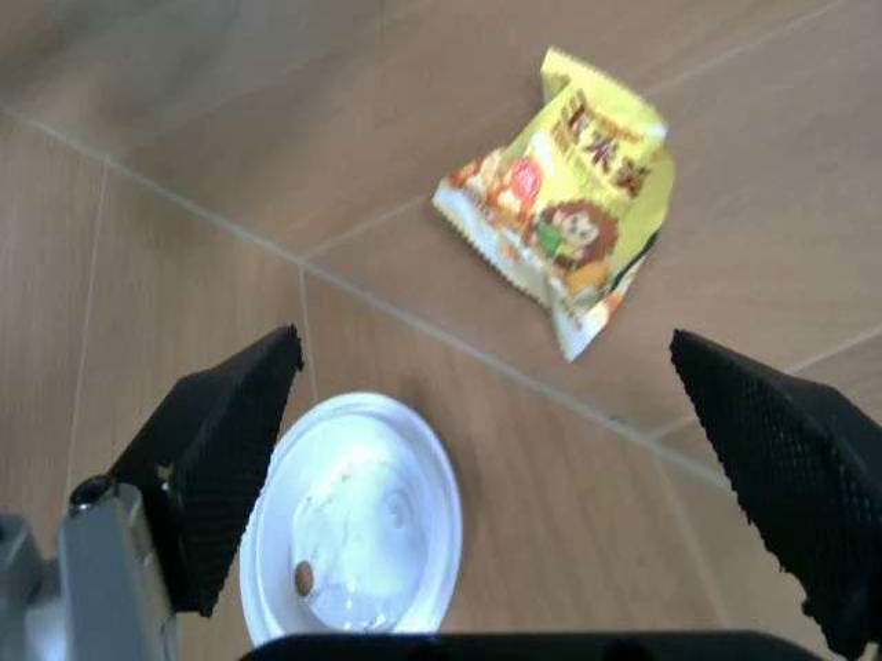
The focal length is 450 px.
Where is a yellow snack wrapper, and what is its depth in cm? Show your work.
Location: (561, 207)
Edge pixels: (504, 275), (647, 103)
Size in pixels = √((647 - 504)² + (275 - 103)²) = 224 px
Actual size ≈ 11.2 cm
Distance = focal length · actual size / size in pixels = 450 · 11.2 / 224 = 22.5 cm
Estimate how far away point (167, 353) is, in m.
0.26
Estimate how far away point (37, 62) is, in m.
0.42
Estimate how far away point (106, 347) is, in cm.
27.6
